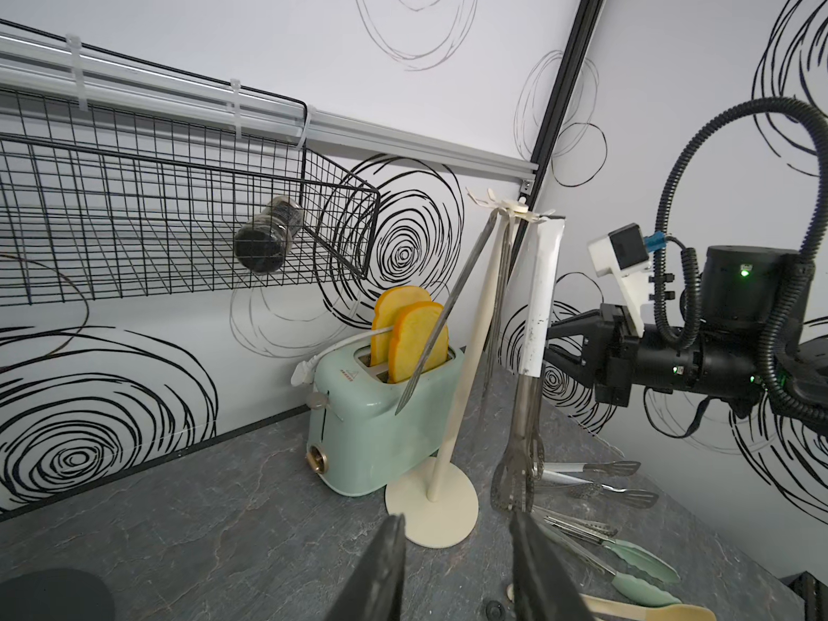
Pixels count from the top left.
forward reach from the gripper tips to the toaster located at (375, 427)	10.8 inches
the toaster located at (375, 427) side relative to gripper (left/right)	left
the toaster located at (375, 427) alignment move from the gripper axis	left: 3.9 inches, down: 8.5 inches
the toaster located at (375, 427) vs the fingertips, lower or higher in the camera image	higher
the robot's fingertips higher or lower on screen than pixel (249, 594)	higher
